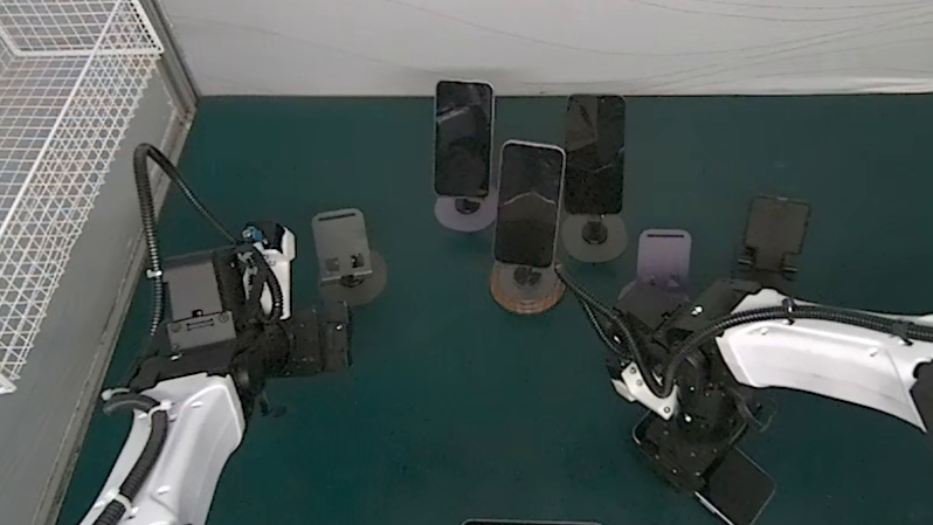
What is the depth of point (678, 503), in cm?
86.7
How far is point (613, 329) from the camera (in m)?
0.78
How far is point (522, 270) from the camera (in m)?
1.04
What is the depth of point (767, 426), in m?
0.74
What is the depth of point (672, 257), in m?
0.96
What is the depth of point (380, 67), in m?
1.23
